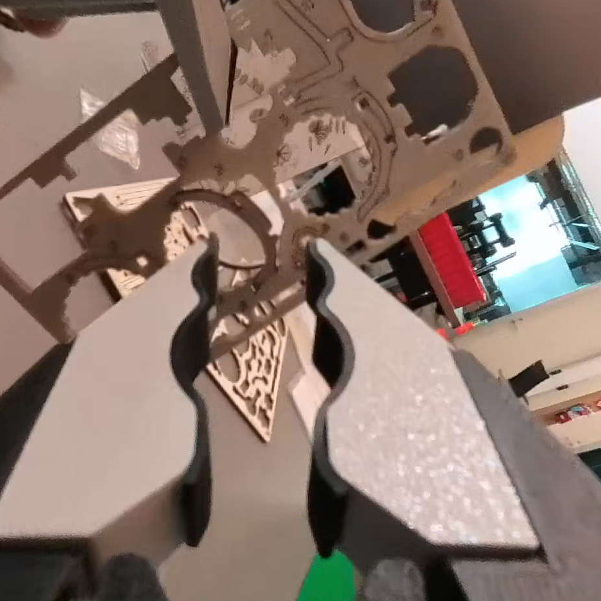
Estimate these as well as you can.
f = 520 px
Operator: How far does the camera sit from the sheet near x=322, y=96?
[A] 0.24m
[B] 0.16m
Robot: [B] 0.16m
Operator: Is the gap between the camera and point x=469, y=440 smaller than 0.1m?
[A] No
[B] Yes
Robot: [B] Yes
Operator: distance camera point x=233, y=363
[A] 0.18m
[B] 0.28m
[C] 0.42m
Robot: [C] 0.42m
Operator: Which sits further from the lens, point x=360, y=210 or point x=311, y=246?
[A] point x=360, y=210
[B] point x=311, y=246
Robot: [A] point x=360, y=210
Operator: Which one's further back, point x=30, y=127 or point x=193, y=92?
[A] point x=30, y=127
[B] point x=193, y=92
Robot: [A] point x=30, y=127
